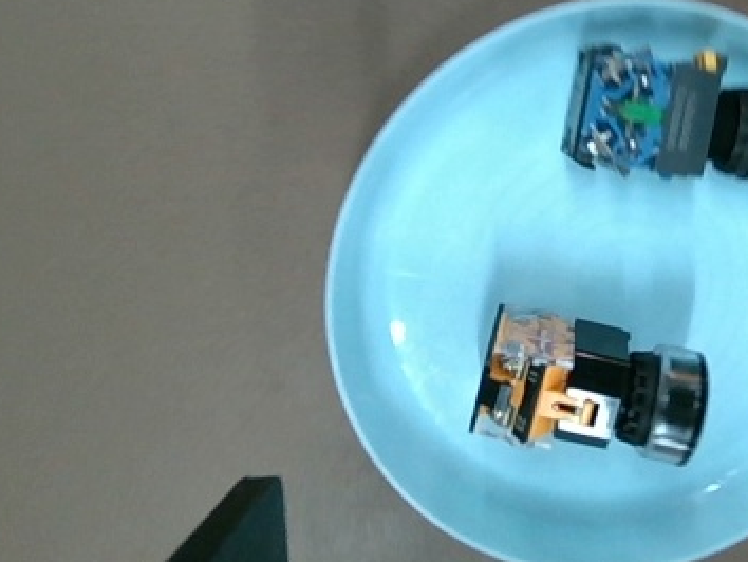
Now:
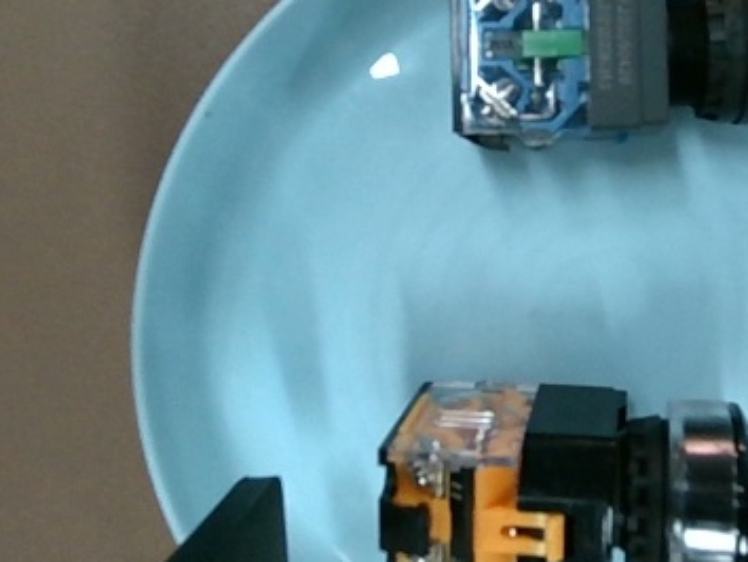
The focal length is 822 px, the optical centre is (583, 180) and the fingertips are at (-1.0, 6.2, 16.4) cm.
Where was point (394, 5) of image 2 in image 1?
[530, 51]
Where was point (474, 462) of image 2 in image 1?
[546, 361]
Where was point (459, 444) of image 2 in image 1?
[534, 348]
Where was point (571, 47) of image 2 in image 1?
[653, 117]
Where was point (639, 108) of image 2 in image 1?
[688, 164]
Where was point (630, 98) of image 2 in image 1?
[684, 157]
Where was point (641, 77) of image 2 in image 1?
[693, 146]
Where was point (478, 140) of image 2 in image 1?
[574, 157]
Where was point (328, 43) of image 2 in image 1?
[484, 70]
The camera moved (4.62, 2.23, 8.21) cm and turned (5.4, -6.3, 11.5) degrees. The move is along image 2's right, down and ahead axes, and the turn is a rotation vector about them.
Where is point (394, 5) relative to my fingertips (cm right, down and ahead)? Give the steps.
Same point in image 1: (530, 51)
Lens distortion: small
Without the rotation = (530, 51) rotated by (-5.4, 6.3, -11.5) degrees = (603, 133)
Parallax in x = 603 - 394 = 209 px
Pixels from centre = 603 - 583 = 20 px
Depth = (focal length * move right - pixels from centre * move ahead) / parallax = (822 * 4.62 - 20 * 8.21) / 209 = (3797.64 - 164.2) / 209 = 3633.44 / 209 = 17.4 cm
Right of the camera = (x - centre x) * depth / focal length = (394 - 583) * 17.4 / 822 = -4.0 cm
Down from the camera = (y - centre y) * depth / focal length = (5 - 180) * 17.4 / 822 = -3.7 cm
Offset = (right, down, depth) - fingertips = (-4.0, -3.7, 17.4) - (-1.0, 6.2, 16.4) = (-3.0, -9.9, 1.0) cm
Between the fingers? no
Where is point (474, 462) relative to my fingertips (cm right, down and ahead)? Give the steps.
Same point in image 1: (546, 361)
Lens distortion: small
Without the rotation = (546, 361) rotated by (-5.4, 6.3, -11.5) degrees = (682, 439)
Parallax in x = 682 - 474 = 208 px
Pixels from centre = 682 - 583 = 99 px
Depth = (focal length * move right - pixels from centre * move ahead) / parallax = (822 * 4.62 - 99 * 8.21) / 208 = (3797.64 - 812.79) / 208 = 2984.85 / 208 = 14.4 cm
Right of the camera = (x - centre x) * depth / focal length = (474 - 583) * 14.4 / 822 = -1.9 cm
Down from the camera = (y - centre y) * depth / focal length = (462 - 180) * 14.4 / 822 = 4.9 cm
Offset = (right, down, depth) - fingertips = (-1.9, 4.9, 14.4) - (-1.0, 6.2, 16.4) = (-0.9, -1.3, -2.0) cm
Between the fingers? maybe
